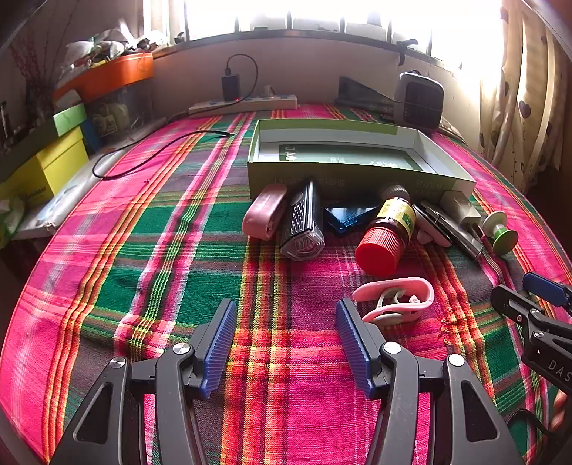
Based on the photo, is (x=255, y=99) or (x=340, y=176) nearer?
(x=340, y=176)

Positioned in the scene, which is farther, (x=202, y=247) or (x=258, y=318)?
(x=202, y=247)

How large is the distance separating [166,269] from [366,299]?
0.437 feet

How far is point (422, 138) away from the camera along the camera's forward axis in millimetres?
277

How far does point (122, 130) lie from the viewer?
0.42m

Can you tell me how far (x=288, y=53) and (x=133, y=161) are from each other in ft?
1.53

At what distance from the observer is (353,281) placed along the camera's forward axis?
0.451 feet

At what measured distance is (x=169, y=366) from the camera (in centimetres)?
6.0

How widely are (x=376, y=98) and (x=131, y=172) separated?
0.58 m

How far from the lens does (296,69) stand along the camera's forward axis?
1.629 ft

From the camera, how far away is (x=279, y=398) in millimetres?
86

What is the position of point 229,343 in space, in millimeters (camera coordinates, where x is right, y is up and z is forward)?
(-28, -54, 99)

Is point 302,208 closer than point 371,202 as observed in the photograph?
Yes

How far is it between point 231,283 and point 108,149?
19.62 inches

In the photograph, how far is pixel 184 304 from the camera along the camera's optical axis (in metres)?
0.12

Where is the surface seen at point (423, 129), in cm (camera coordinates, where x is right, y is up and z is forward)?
(30.4, 23.3, 40.3)

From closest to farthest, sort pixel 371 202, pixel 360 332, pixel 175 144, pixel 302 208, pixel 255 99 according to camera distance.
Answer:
pixel 360 332 < pixel 302 208 < pixel 371 202 < pixel 175 144 < pixel 255 99

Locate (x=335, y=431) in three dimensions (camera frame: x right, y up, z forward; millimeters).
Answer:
(23, -91, 73)

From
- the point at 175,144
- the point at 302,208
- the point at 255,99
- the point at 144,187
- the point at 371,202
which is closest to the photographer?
the point at 302,208

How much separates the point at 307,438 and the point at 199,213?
0.18 m

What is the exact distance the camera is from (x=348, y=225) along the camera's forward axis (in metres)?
0.16

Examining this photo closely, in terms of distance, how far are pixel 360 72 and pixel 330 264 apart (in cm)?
60.3

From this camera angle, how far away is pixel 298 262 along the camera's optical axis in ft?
0.49
